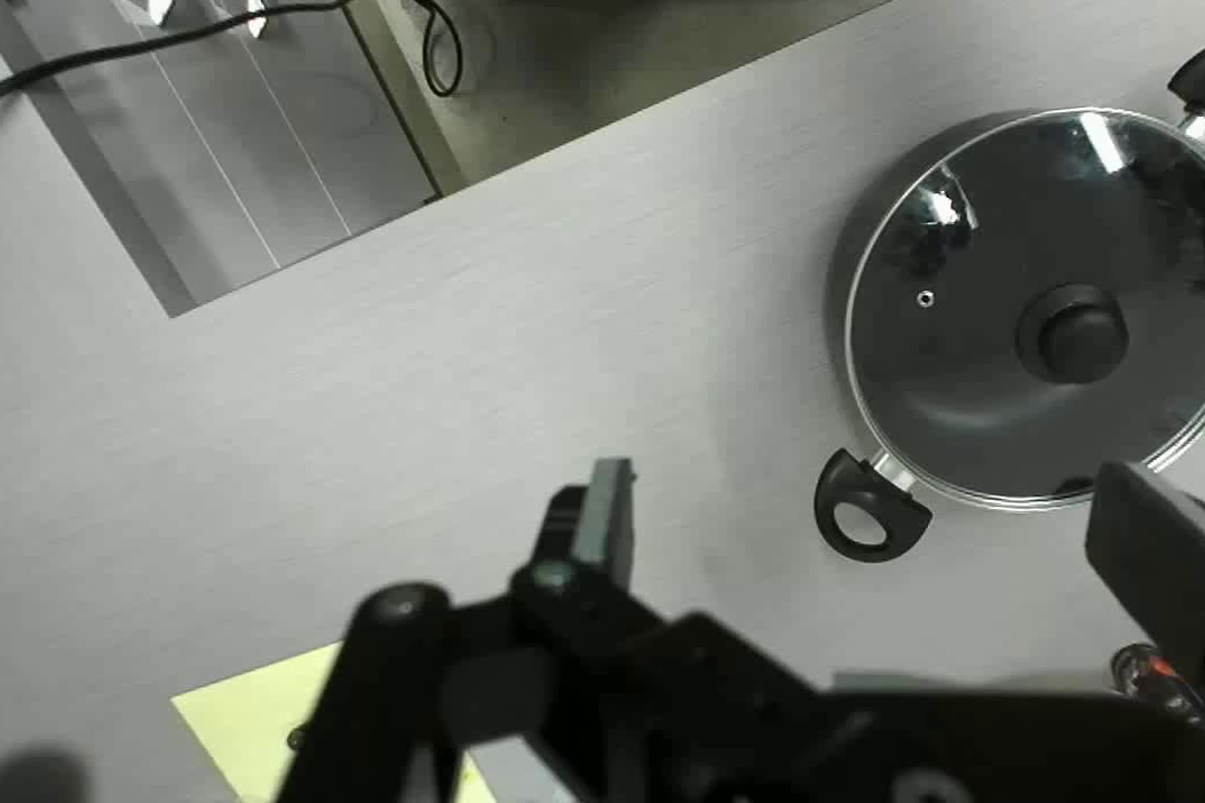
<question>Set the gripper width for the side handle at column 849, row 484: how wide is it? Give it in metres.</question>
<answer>Around 0.081 metres across.</answer>
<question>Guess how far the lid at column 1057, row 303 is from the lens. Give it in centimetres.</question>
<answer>48.4 centimetres.</answer>
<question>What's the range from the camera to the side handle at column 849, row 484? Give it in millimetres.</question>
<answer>Maybe 556 millimetres.</answer>
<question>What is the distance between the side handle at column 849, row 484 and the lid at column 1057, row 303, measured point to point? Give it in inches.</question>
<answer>It's about 6.7 inches.</answer>
